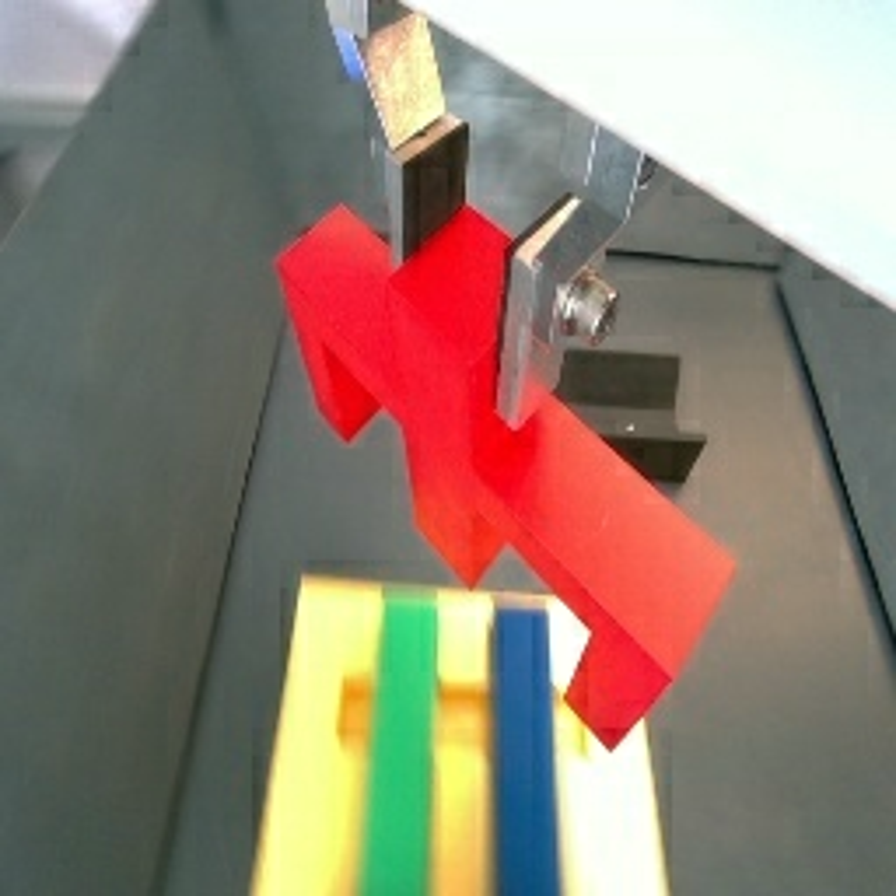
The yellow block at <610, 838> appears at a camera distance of 0.32 metres.
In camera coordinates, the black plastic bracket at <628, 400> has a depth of 0.52 metres.
